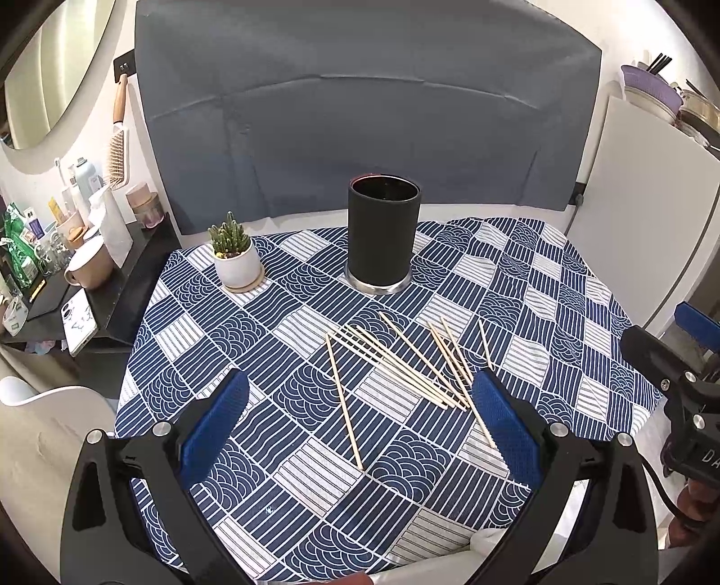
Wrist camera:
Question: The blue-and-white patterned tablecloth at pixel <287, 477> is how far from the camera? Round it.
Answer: Roughly 10 inches

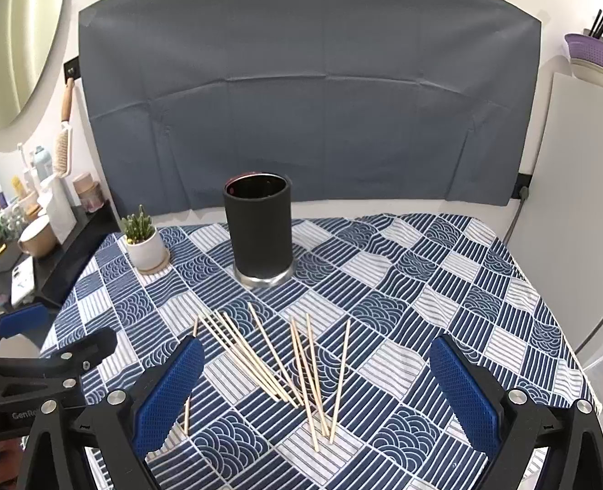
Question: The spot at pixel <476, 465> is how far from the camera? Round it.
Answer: Roughly 8 inches

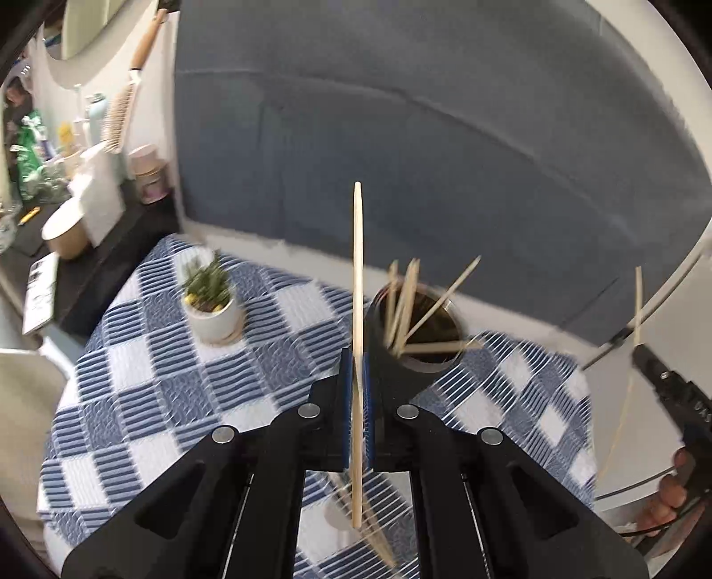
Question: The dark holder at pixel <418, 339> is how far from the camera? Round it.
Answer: Roughly 13 inches

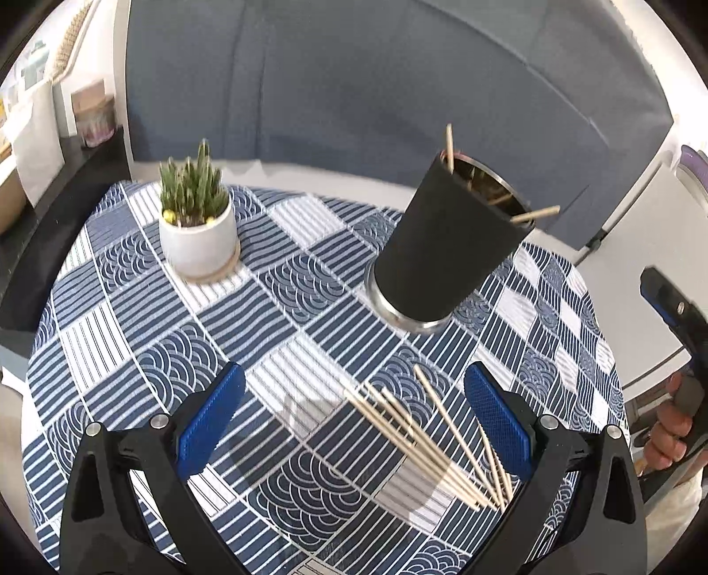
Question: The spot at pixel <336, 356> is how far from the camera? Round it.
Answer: Roughly 10 inches

